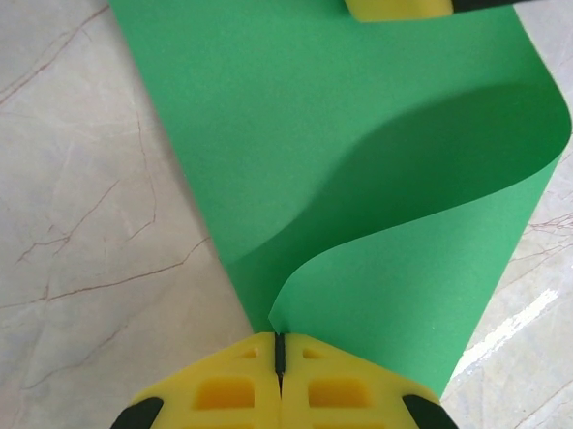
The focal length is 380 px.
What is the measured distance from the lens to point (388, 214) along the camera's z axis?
10.2cm

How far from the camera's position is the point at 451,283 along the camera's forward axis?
10.6 cm

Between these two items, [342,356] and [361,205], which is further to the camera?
[361,205]

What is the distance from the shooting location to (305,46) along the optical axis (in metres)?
0.09

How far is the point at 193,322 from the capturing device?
3.69 inches

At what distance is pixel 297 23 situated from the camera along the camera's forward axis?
88mm

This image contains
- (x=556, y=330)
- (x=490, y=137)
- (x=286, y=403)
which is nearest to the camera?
(x=286, y=403)

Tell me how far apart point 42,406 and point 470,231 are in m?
0.12

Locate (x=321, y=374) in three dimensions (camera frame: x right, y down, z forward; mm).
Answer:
(6, 30, 70)

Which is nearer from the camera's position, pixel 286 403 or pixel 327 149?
pixel 286 403

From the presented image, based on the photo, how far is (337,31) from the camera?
0.09 m

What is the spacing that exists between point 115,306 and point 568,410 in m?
0.16

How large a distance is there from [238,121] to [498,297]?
97 millimetres

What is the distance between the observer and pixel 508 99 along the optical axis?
0.343 feet

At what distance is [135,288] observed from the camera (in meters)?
0.09

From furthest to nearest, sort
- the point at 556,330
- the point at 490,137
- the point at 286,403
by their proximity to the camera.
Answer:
the point at 556,330, the point at 490,137, the point at 286,403

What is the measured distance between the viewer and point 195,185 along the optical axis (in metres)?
0.09

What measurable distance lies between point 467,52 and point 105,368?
0.12 meters

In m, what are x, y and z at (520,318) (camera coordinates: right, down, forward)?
(0.076, 0.034, 0.124)

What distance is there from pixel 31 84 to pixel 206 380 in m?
0.07

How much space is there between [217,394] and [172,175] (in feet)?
0.16

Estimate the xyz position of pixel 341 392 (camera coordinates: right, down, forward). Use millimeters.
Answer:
(10, 33, 71)
